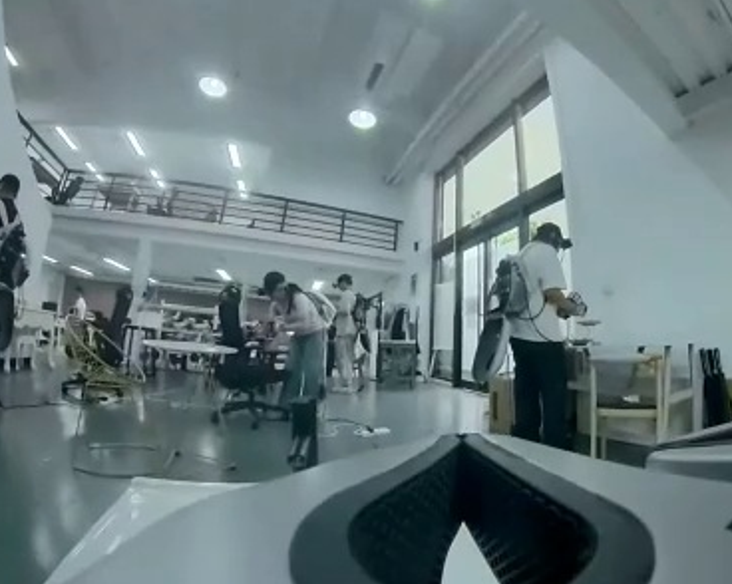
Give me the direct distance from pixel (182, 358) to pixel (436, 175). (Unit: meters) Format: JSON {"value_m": 6.12}
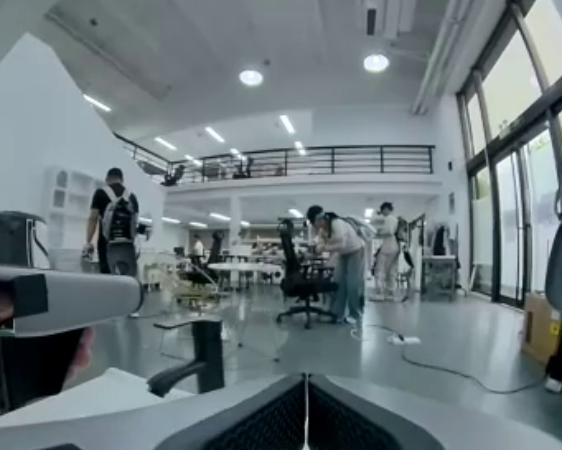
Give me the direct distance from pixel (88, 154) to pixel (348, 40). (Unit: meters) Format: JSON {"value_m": 5.22}
